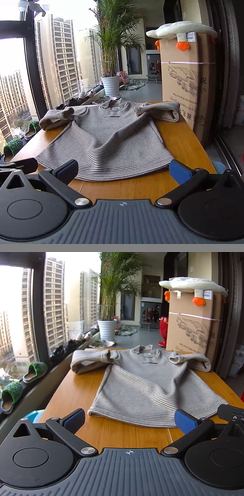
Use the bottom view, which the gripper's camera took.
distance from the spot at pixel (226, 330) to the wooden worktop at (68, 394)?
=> ~145.7cm.
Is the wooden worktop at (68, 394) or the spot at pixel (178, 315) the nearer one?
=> The wooden worktop at (68, 394).
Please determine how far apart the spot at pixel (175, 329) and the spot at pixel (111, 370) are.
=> ~90.6cm.
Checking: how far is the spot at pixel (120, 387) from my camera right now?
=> ~35.7cm.
